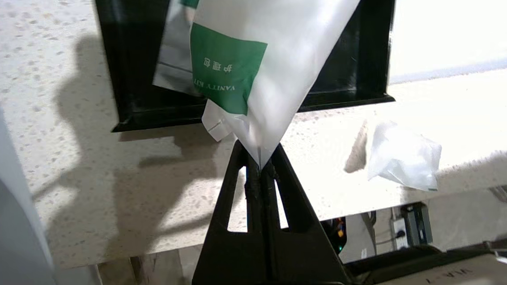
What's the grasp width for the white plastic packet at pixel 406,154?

Approx. 2.5 in.

